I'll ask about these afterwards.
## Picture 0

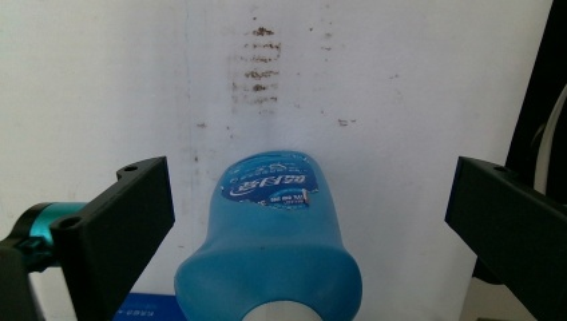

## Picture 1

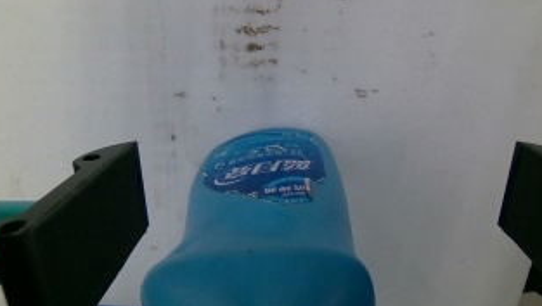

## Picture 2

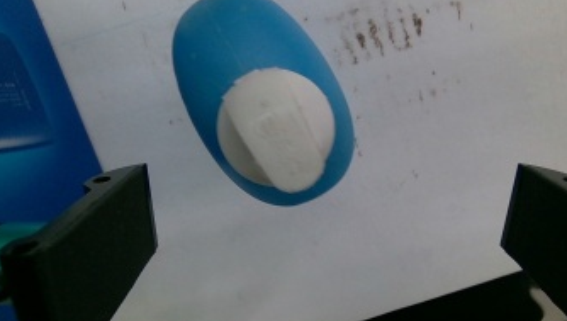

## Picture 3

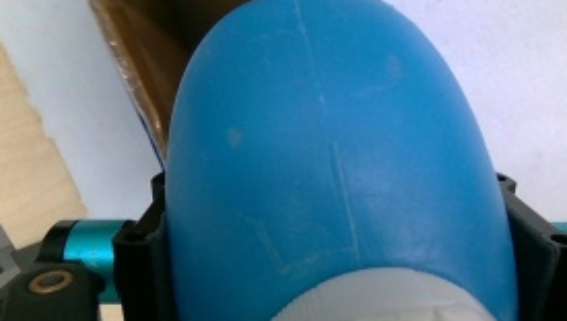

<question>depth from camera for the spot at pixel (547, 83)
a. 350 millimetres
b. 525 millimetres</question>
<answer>a. 350 millimetres</answer>
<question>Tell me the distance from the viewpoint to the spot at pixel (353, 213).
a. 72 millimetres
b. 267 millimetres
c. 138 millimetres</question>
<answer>a. 72 millimetres</answer>
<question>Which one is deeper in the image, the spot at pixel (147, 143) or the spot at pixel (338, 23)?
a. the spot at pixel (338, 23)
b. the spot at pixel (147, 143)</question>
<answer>b. the spot at pixel (147, 143)</answer>
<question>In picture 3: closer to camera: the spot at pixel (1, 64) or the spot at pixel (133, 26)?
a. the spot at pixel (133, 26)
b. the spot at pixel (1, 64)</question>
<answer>a. the spot at pixel (133, 26)</answer>
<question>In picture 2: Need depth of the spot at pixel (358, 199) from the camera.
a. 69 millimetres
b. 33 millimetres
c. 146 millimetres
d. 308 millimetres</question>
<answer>d. 308 millimetres</answer>
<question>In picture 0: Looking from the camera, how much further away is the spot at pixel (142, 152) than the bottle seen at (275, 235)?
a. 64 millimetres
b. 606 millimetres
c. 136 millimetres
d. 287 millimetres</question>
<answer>c. 136 millimetres</answer>
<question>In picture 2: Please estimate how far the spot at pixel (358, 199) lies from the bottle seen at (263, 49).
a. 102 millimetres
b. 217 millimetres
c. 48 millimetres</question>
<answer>b. 217 millimetres</answer>
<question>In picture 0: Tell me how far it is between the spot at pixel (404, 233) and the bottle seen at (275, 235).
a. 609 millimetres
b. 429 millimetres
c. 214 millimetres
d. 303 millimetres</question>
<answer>c. 214 millimetres</answer>
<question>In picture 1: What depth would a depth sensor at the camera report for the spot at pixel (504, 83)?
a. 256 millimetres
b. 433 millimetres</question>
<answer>a. 256 millimetres</answer>
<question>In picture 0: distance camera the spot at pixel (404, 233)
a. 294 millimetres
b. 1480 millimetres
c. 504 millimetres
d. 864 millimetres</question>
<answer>a. 294 millimetres</answer>
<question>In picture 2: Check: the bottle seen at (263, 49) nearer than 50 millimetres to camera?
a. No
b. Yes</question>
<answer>a. No</answer>
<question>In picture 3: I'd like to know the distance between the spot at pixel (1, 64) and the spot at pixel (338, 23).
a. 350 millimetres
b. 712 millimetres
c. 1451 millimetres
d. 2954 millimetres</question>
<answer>a. 350 millimetres</answer>
